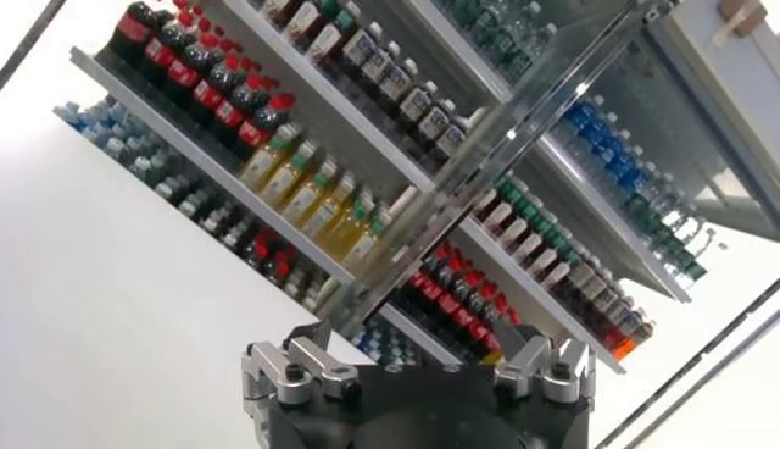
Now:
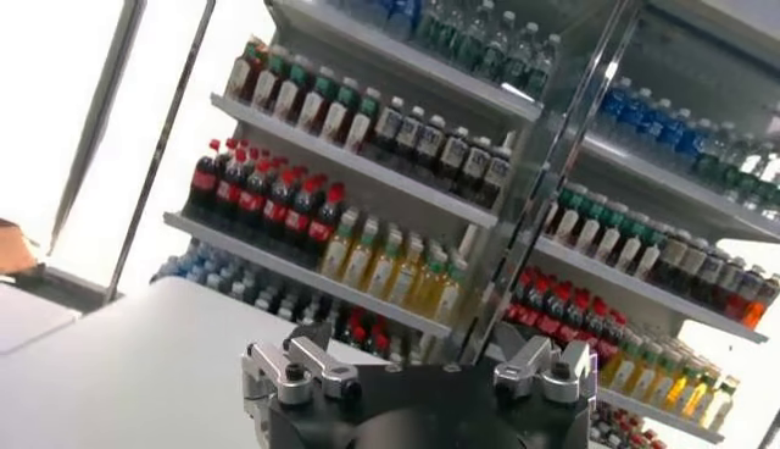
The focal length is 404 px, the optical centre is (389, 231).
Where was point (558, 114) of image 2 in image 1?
[525, 104]
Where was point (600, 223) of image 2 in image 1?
[528, 225]
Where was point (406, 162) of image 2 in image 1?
[363, 96]
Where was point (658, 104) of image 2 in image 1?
[619, 133]
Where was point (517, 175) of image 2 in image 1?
[471, 151]
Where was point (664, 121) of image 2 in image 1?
[618, 151]
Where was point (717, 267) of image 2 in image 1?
[610, 299]
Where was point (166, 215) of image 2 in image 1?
[75, 51]
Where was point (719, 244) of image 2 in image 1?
[621, 282]
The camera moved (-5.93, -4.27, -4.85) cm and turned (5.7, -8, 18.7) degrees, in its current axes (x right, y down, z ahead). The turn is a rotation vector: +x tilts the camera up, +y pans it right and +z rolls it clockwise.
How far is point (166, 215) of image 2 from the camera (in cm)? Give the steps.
In image 1: (75, 51)
Lens distortion: small
Corrected for the turn = (75, 51) rotated by (-5.7, 8, -18.7) degrees = (134, 198)
Parallax in x = 134 − 166 = -32 px
Pixels from centre = 134 − 389 = -255 px
Depth = (focal length × move right − pixels from centre × move ahead) ÷ parallax = (404 × (-5.93) − (-255) × (-4.85)) ÷ (-32) = (-2395.72 − 1236.75) ÷ (-32) = -3632.47 ÷ (-32) = 113.5 cm
